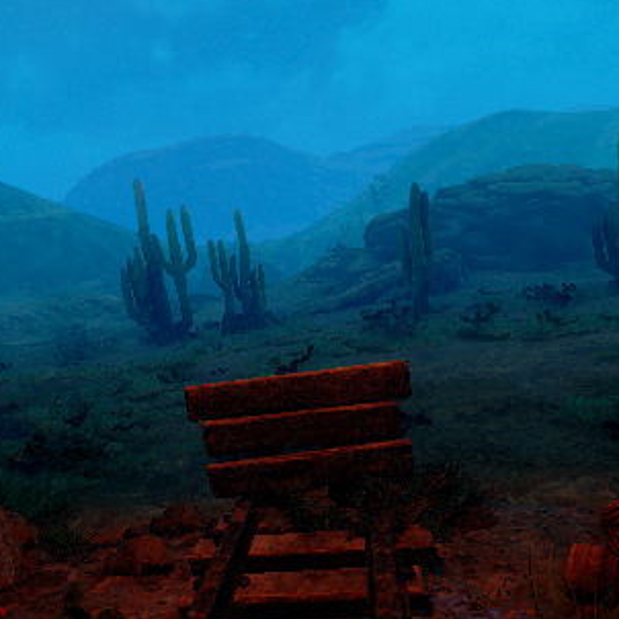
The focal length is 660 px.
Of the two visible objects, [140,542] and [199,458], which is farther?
[199,458]

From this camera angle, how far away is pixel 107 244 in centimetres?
5712

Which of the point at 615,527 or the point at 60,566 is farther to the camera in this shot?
the point at 60,566

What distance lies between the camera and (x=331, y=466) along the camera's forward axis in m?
3.49

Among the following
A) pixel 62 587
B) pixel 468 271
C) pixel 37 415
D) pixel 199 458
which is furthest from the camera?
pixel 468 271

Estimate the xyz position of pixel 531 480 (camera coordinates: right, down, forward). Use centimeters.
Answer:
(156, 125, 489)

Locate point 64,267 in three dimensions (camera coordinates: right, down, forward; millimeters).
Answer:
(-19466, -3263, 49967)

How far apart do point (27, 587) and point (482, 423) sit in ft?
16.2

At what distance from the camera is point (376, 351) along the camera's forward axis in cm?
1317

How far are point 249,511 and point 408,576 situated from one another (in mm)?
1021

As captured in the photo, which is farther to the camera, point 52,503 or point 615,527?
point 52,503

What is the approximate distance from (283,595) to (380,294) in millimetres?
22488

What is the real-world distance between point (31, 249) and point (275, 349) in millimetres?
41580

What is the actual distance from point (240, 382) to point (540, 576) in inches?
65.7

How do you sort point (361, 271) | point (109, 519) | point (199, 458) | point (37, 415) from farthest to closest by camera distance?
point (361, 271), point (37, 415), point (199, 458), point (109, 519)

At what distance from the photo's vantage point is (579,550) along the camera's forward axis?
2.72 metres

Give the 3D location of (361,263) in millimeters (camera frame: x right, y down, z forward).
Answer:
(2267, -2071, 32174)

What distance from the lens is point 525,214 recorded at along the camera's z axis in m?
30.3

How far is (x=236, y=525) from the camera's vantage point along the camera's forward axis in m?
3.24

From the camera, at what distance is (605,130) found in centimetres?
8609

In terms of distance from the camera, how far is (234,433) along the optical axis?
351 cm

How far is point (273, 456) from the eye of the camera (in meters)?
3.54

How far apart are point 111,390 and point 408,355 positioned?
18.5ft
